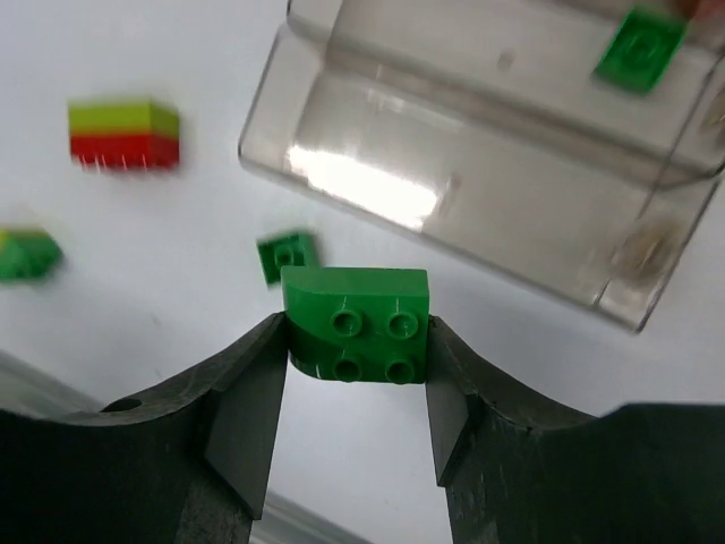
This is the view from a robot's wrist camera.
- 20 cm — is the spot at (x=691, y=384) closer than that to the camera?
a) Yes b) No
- b
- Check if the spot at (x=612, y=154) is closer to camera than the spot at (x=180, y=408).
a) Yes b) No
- b
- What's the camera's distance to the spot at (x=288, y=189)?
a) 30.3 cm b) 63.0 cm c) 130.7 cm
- a
